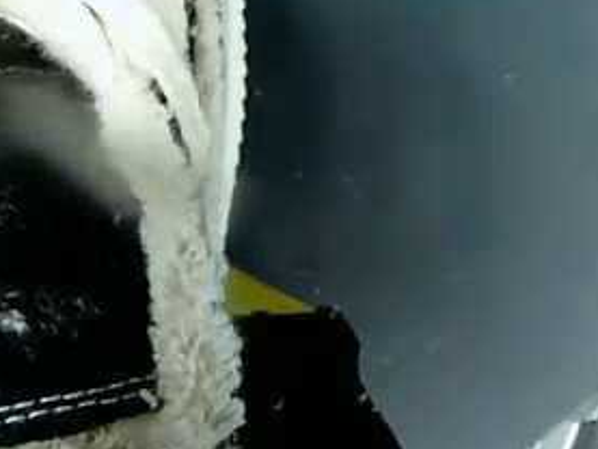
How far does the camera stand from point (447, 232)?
7.70 inches

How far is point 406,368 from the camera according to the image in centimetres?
20.5

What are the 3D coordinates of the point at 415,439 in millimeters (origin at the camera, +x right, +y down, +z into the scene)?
(67, 118, 224)

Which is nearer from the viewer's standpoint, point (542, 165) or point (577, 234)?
point (542, 165)

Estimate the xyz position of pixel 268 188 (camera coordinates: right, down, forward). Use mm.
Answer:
(-10, -12, 156)

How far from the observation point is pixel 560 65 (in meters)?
0.215

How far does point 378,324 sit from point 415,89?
0.097 m

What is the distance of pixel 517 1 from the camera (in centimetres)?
19.3

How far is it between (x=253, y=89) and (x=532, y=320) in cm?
21.2

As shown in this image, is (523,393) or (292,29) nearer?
(292,29)

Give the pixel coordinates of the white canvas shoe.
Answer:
(26, 48)

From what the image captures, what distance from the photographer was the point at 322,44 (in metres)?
0.153

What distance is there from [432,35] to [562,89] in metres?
0.104

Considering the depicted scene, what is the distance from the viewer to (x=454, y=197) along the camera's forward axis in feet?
0.633

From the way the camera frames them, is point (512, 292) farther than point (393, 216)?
Yes

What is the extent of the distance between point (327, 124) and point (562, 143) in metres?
0.154

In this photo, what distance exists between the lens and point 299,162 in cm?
15.9

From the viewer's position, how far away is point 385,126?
171 mm
